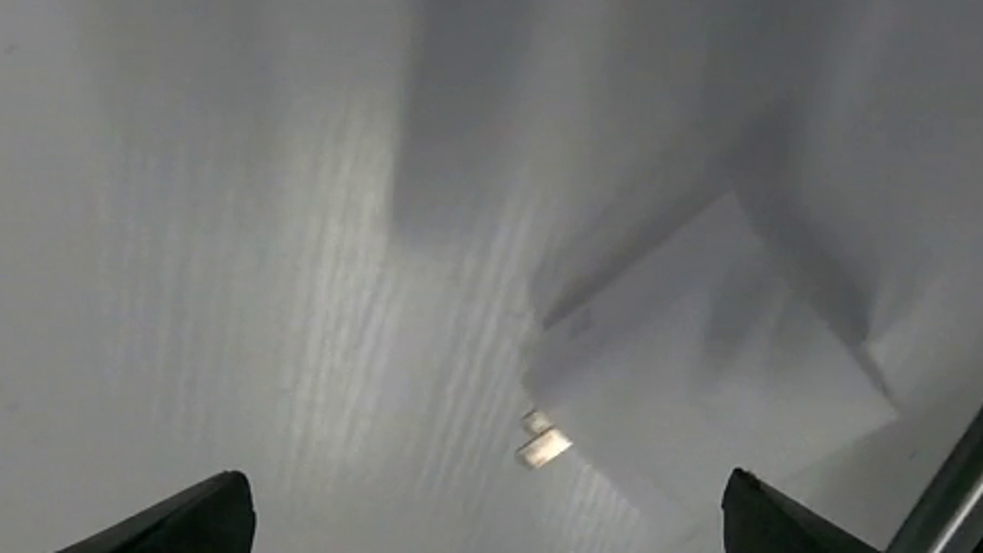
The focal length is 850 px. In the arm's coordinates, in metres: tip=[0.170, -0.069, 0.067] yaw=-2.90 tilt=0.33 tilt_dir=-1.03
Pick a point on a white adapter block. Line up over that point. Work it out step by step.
White adapter block: pixel (714, 340)
Going straight down, the gripper lands at: (520, 334)
Error right in the picture ≈ 0.042 m
Error up in the picture ≈ 0.010 m
Picture right, in the arm's axes = (cos(yaw), sin(yaw)) = (cos(-2.90), sin(-2.90)) = (-0.971, -0.239)
Picture up, in the arm's axes = (-sin(yaw), cos(yaw)) = (0.239, -0.971)
Move = error right · picture right + error up · picture up = 0.042 · (-0.971, -0.239) + 0.010 · (0.239, -0.971) = (-0.038, -0.020) m
New position = tip + move = (0.170, -0.069) + (-0.038, -0.020) = (0.132, -0.089) m
Distance to move = √((-0.038)² + (-0.020)²) = 0.043 m
Already lined up (within 0.02 m)? 0.043 ≥ 0.02, so no
